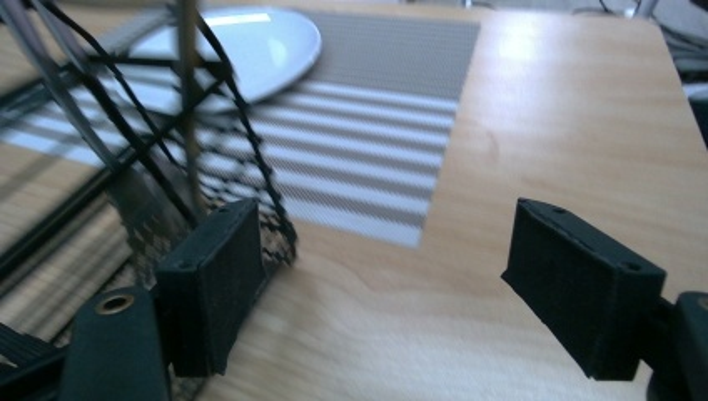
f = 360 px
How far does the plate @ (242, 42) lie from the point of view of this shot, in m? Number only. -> 0.394
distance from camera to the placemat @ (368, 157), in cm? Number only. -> 26.7
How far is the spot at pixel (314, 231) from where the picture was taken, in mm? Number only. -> 229
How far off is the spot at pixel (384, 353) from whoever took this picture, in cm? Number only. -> 17.8
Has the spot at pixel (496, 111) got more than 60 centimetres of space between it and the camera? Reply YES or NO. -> NO
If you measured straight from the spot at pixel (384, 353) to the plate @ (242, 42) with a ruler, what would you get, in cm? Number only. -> 35.5
